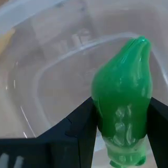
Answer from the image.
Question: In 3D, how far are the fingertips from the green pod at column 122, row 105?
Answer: 2.5 centimetres away.

